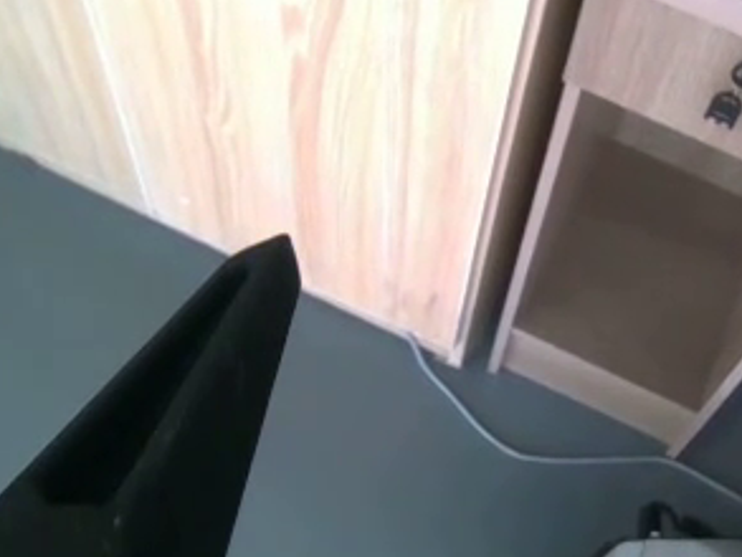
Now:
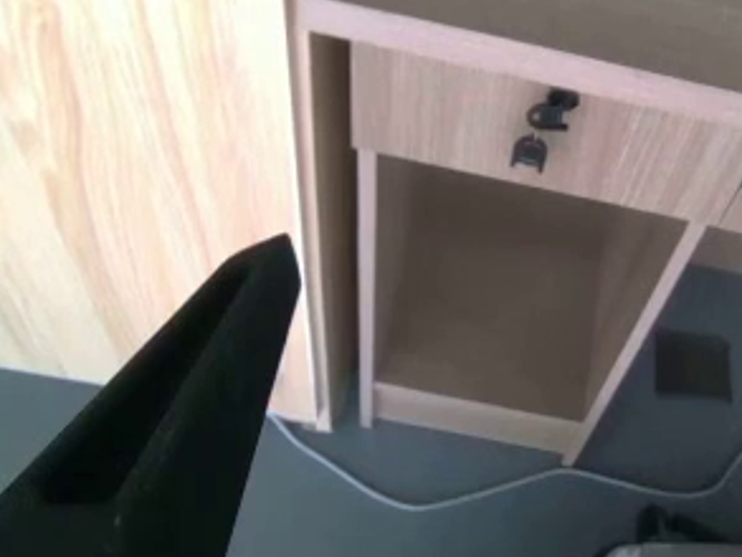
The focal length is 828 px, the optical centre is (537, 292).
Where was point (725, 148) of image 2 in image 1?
out of view
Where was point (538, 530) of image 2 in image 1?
[630, 506]
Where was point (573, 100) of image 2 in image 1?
out of view
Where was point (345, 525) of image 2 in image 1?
[454, 452]
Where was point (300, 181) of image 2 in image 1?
[508, 102]
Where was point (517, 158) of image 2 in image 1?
[711, 112]
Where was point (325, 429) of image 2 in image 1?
[456, 364]
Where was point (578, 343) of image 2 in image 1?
[710, 339]
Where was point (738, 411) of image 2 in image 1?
out of view
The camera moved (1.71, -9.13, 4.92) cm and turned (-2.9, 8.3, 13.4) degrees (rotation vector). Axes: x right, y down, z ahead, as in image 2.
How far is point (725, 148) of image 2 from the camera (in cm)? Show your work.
Same point in image 1: out of view, so can't triangulate
Depth by eye: about 57.0 cm
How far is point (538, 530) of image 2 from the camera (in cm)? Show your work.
Same point in image 1: (630, 506)
Lens distortion: small
Corrected for the turn = (630, 506) rotated by (2.9, -8.3, -13.4) degrees = (552, 447)
Shift in y = 447 - 530 = -83 px
Pixels from centre = 447 - 292 = 155 px
Depth = (focal length * move down - pixels from centre * move ahead) / shift = (828 * (-9.13) - 155 * 4.92) / (-83) = (-7559.64 - 762.6) / (-83) = -8322.24 / (-83) = 100.3 cm
